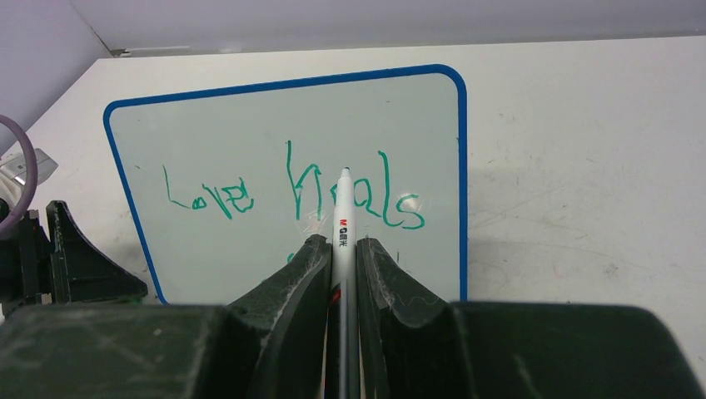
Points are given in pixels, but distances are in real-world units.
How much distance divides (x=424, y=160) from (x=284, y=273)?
187 millimetres

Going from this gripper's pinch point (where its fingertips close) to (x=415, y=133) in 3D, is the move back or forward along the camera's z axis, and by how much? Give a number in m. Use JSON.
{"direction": "forward", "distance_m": 0.109}

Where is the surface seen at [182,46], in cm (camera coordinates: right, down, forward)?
(-36.3, -33.0, 77.7)

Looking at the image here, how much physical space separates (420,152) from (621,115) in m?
0.34

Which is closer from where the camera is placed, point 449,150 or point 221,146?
point 449,150

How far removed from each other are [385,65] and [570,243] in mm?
389

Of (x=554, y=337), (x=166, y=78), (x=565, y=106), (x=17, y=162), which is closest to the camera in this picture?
(x=554, y=337)

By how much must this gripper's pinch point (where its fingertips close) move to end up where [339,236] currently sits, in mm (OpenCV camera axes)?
(-2, -3, -3)

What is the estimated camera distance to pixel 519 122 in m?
0.46

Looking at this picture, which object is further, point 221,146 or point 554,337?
point 221,146

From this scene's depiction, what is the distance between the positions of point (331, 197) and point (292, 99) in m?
0.08

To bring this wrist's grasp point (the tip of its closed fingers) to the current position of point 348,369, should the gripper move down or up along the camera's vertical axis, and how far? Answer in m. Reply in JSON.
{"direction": "down", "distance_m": 0.030}

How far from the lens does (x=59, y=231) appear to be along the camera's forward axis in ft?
1.07

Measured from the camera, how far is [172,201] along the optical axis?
12.77 inches

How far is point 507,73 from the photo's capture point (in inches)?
20.72

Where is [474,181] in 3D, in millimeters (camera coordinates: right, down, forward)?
(144, -20, 420)

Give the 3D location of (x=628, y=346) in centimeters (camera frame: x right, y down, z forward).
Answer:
(2.3, 1.2, 3.0)

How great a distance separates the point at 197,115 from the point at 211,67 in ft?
1.50

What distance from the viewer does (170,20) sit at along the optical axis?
28.69 inches

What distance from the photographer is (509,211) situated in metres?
0.39

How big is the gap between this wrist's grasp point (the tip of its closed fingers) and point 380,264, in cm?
4.7

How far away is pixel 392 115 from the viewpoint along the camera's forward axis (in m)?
0.26

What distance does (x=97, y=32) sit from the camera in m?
0.79

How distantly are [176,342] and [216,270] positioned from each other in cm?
33.3

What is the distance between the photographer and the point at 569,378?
2.8cm

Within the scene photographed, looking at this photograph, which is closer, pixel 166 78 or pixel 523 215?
pixel 523 215

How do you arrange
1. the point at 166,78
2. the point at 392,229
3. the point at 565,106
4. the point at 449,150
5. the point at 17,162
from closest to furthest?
the point at 449,150 < the point at 392,229 < the point at 17,162 < the point at 565,106 < the point at 166,78
